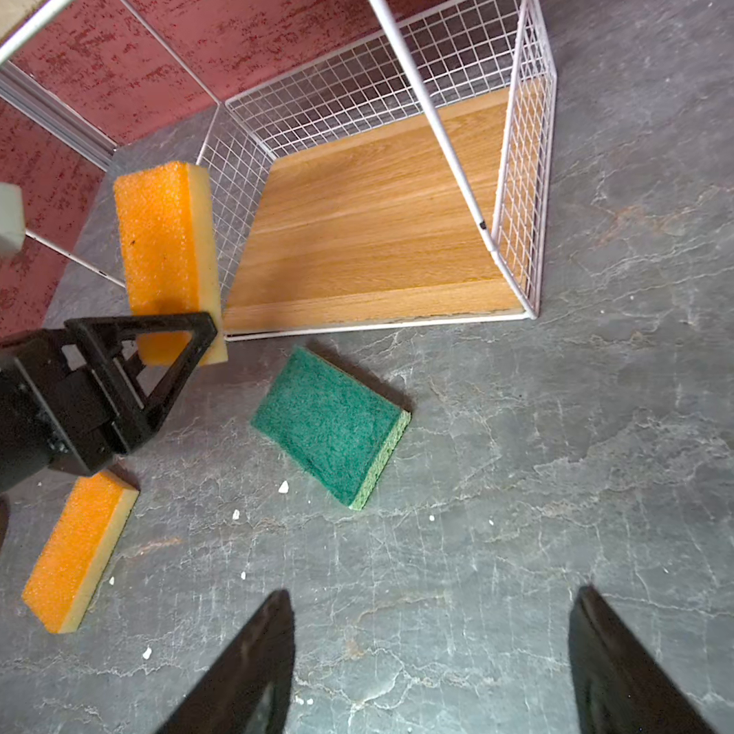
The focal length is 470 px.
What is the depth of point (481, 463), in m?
0.286
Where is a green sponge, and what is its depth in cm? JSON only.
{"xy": [333, 424], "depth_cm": 32.2}
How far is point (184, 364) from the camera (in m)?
0.270
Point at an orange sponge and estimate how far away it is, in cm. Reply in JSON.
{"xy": [68, 570], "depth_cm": 40.0}
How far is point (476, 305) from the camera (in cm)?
31.1
